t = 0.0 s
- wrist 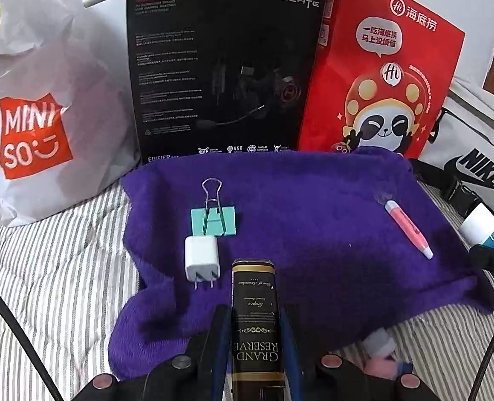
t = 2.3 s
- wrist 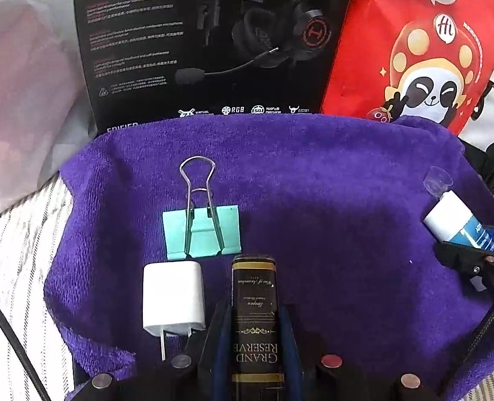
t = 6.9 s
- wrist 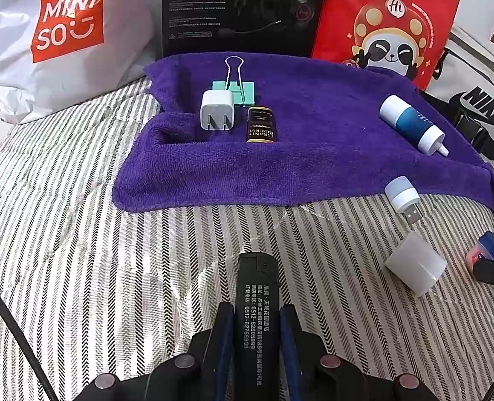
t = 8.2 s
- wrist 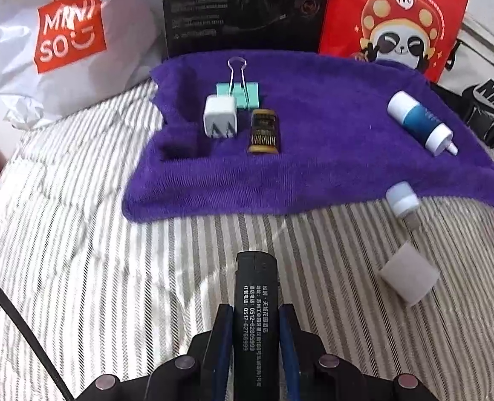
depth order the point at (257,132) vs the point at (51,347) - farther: point at (257,132)
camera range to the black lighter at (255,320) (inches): 4.2
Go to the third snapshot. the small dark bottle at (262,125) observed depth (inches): 8.1
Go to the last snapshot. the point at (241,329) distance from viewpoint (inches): 4.1
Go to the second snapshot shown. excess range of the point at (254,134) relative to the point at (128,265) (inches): 2.4
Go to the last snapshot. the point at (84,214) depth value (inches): 7.0
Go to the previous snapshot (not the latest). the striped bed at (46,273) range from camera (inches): 4.8
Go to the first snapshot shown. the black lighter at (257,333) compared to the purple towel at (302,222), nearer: black lighter
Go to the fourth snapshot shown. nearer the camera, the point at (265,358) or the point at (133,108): point at (265,358)
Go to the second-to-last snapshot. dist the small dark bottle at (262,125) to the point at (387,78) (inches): 9.9
